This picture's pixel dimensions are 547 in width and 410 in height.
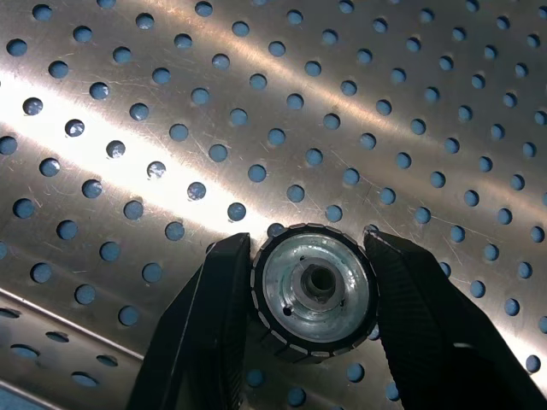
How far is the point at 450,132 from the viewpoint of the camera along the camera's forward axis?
145mm

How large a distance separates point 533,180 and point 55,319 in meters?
0.197

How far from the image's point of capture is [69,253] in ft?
0.365

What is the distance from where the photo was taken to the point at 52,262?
0.361 feet

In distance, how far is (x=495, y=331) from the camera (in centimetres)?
6.1

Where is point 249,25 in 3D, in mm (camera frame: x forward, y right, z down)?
(137, -7, -72)

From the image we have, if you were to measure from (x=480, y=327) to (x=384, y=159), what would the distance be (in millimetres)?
87

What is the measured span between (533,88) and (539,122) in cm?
1.7

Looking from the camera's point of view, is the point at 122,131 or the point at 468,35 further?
the point at 468,35

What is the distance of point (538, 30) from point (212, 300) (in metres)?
0.201

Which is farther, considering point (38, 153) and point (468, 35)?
point (468, 35)

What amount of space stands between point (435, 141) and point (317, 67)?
5.9 centimetres

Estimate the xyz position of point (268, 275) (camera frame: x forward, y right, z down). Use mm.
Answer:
(88, 1, 19)

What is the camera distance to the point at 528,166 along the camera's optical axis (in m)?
0.149

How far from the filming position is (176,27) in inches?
5.18

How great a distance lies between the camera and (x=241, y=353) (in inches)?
3.06

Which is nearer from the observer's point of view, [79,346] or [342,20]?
[79,346]

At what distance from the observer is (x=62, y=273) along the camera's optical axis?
0.110m

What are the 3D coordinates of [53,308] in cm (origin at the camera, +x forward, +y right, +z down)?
(10.7, -6.8, 3.4)

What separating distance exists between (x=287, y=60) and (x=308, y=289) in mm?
95

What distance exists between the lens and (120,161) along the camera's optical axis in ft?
0.393
